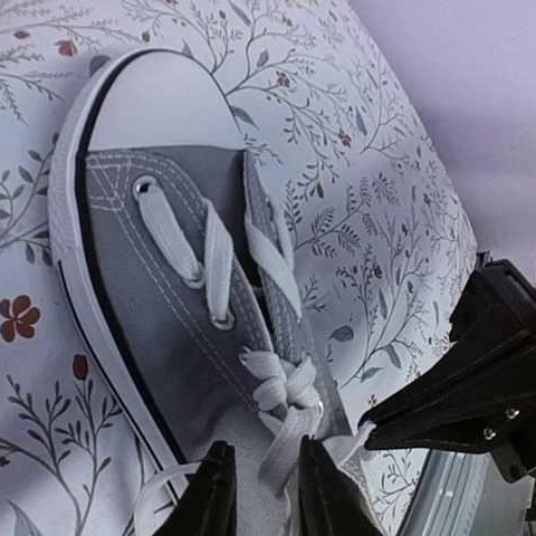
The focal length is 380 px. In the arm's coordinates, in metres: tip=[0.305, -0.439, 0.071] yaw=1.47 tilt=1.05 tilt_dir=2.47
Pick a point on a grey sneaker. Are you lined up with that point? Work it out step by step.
Grey sneaker: at (172, 248)
Going straight down, the gripper lands at: (264, 455)
Gap right in the picture ≈ -0.020 m
Gap up in the picture ≈ 0.060 m
Picture right, in the arm's axes = (cos(yaw), sin(yaw)) = (cos(1.47), sin(1.47)) = (0.101, 0.995)
Picture up, in the arm's axes = (-sin(yaw), cos(yaw)) = (-0.995, 0.101)
Move = gap right × picture right + gap up × picture up = -0.020 × (0.101, 0.995) + 0.060 × (-0.995, 0.101) = (-0.062, -0.014) m
Target = tip + move = (0.305, -0.439) + (-0.062, -0.014) = (0.243, -0.453) m
Distance to move = √((-0.062)² + (-0.014)²) = 0.064 m
Lined up (within 0.02 m)? 0.064 ≥ 0.02, so no
